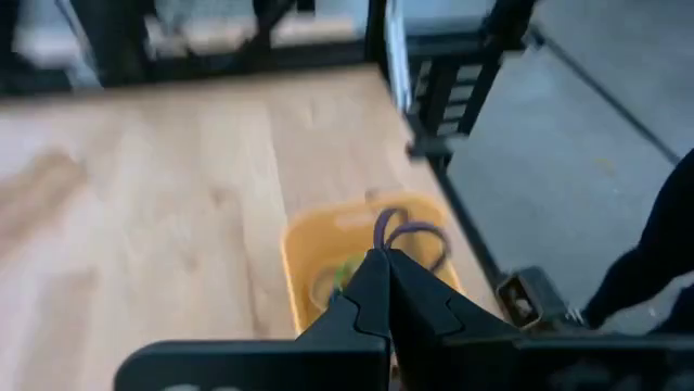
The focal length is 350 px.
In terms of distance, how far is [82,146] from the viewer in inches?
17.14

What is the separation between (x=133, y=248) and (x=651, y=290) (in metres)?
1.145

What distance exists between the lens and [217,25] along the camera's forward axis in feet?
1.994

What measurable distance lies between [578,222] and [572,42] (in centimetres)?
155.6

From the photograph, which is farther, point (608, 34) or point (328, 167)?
point (608, 34)

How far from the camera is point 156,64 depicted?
0.508 metres

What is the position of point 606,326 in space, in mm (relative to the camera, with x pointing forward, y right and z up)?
(1095, 810, -400)

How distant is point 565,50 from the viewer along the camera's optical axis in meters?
2.268

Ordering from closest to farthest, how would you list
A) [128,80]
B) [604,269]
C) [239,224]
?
[239,224]
[128,80]
[604,269]

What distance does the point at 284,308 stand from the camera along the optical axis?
0.327m

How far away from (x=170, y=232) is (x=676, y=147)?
90.96 inches

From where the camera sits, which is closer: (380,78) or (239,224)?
(239,224)

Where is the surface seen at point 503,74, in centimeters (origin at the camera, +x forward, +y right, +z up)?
(205.6, 90.6, 73.4)

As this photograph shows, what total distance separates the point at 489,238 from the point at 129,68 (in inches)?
49.58

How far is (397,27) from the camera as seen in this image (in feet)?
1.650

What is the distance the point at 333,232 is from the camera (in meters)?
0.323

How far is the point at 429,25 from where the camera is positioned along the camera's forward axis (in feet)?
2.063

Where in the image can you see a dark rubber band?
(403, 230)
